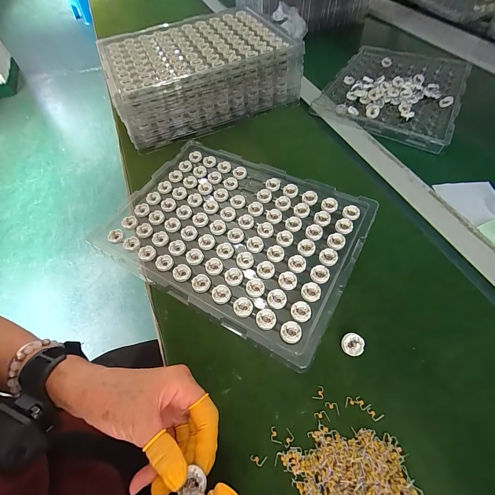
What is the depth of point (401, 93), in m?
0.556
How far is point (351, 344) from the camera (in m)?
0.281
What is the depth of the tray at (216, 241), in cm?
38.1
